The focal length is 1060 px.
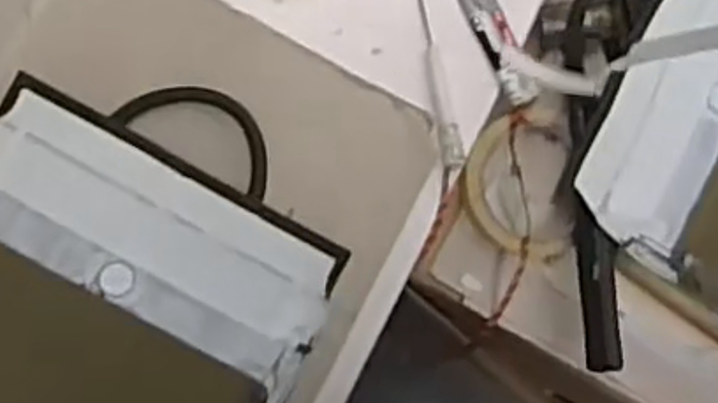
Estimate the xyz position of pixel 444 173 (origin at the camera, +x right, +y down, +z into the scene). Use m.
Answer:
(0.055, -0.018, 0.691)

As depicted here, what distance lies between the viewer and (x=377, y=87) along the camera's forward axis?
2.259 feet

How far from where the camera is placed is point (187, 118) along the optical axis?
0.666 m

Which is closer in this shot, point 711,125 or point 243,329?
point 243,329

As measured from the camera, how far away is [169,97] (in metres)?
0.668

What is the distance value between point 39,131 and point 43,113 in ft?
0.036

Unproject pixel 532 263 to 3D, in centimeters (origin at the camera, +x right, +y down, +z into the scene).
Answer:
(11.6, 4.1, 71.8)

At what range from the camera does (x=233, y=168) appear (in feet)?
2.180

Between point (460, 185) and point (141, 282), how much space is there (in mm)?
214

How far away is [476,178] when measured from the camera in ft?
2.301

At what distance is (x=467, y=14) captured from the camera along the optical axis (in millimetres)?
701

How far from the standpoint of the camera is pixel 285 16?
0.685 meters

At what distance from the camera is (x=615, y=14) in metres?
0.697

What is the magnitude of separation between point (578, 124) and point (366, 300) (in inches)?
7.17

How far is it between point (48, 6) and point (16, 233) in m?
0.144

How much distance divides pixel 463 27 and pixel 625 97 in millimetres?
114

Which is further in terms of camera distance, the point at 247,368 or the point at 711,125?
the point at 711,125

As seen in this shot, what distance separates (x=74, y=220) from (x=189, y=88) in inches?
4.27

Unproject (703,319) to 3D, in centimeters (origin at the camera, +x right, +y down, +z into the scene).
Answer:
(23.0, 7.9, 72.3)

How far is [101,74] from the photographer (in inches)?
26.09

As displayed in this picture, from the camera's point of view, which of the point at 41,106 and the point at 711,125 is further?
the point at 711,125
